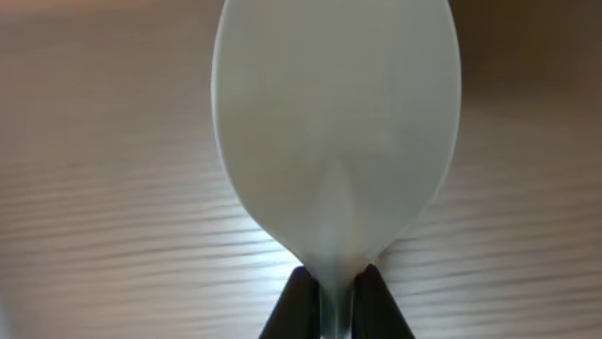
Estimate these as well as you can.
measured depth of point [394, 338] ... 65 mm
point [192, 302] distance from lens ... 177 mm
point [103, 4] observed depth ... 138 mm
